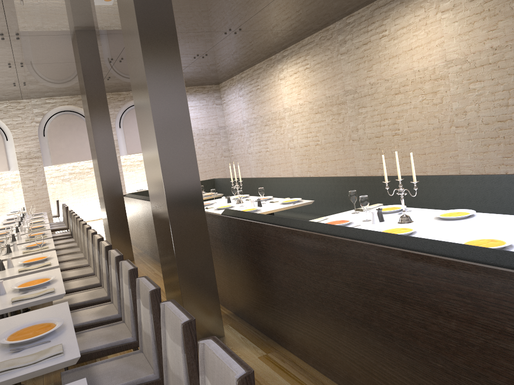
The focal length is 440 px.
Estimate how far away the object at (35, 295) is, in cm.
316.2
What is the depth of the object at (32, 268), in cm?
417.9
